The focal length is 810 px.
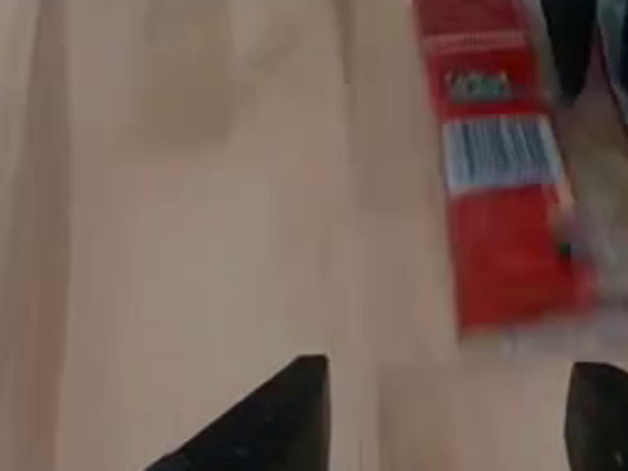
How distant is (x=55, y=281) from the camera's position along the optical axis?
298 millimetres

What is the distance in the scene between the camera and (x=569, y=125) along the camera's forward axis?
0.271 metres

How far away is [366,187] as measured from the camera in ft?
0.938

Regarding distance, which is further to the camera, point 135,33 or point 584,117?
point 135,33

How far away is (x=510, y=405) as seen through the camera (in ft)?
0.744

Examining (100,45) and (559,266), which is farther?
(100,45)

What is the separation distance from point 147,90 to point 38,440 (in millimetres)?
146

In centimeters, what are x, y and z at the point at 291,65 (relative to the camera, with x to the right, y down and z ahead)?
(-0.8, -6.8, 32.5)

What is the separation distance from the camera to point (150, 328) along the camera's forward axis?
278 mm

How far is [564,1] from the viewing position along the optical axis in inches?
9.74

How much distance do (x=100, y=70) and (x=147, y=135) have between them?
4.7 centimetres

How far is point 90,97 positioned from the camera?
1.129ft

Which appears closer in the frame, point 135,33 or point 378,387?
point 378,387

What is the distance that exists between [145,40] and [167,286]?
0.124 m

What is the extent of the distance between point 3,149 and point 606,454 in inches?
12.03

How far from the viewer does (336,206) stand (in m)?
0.284

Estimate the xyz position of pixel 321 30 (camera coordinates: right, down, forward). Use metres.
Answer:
(0.004, -0.083, 0.330)

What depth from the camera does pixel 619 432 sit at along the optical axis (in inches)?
3.27

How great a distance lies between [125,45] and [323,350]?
0.176 meters

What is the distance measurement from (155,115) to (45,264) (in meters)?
0.073

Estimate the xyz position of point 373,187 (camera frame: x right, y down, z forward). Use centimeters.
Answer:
(2.2, -1.7, 28.5)
